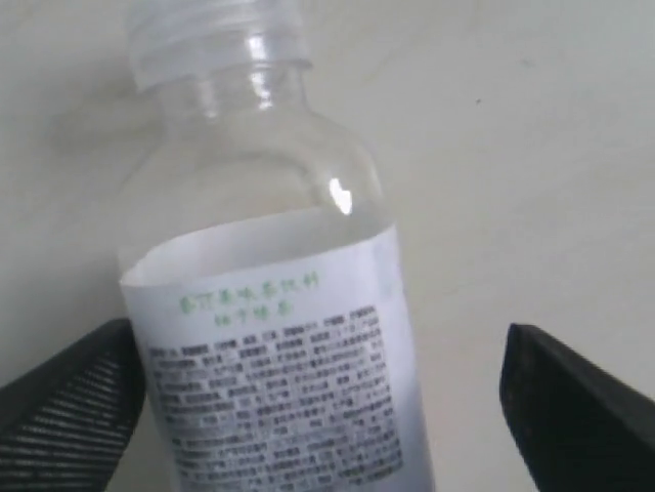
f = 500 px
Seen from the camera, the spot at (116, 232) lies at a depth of 0.152 metres.
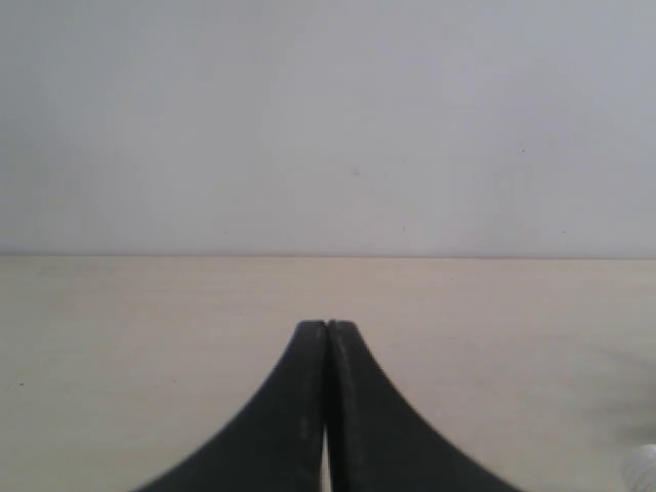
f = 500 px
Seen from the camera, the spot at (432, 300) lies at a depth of 0.604 metres.
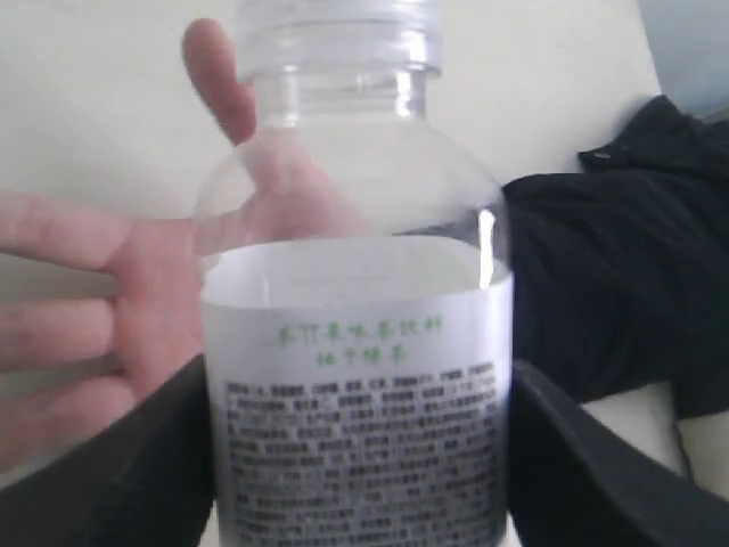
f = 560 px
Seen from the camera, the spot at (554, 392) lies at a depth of 0.101 metres.
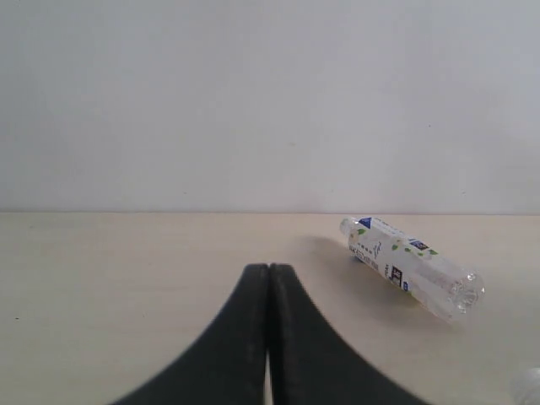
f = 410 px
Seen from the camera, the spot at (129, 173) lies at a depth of 0.655 metres.
